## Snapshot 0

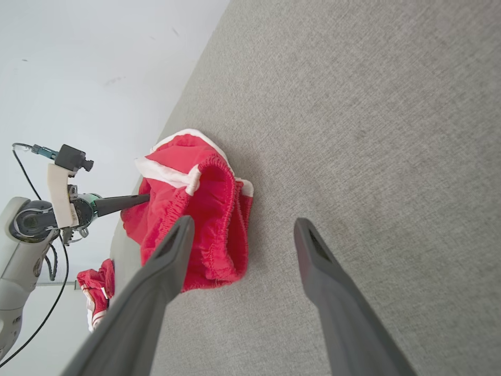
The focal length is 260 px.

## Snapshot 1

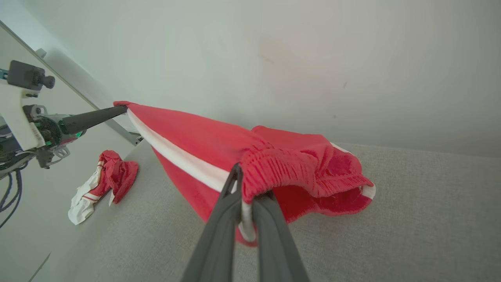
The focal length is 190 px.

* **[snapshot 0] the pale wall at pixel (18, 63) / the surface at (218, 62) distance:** 0.47 m.
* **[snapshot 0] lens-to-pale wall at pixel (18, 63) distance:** 0.48 m.
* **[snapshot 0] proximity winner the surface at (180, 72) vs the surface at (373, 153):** The surface at (373, 153).
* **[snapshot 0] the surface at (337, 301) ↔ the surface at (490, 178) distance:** 0.08 m.
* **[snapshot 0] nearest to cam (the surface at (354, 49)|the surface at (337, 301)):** The surface at (337, 301).
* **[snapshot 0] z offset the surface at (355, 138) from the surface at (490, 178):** 0.05 m.
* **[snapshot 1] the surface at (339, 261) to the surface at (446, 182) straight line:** 0.16 m.
